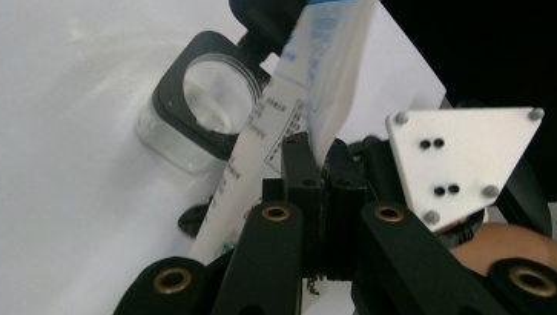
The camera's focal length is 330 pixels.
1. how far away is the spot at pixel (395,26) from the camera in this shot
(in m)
0.495 meters.
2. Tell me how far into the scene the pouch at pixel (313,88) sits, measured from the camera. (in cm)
The pouch at pixel (313,88) sits about 10.6 centimeters away.
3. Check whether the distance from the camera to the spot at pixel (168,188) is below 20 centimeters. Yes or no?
No
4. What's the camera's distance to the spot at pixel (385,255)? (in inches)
The spot at pixel (385,255) sits about 2.4 inches away.
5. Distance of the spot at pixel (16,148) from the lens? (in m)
That's 0.221 meters.
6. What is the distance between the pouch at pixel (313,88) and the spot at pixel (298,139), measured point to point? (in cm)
roughly 1.9 centimeters
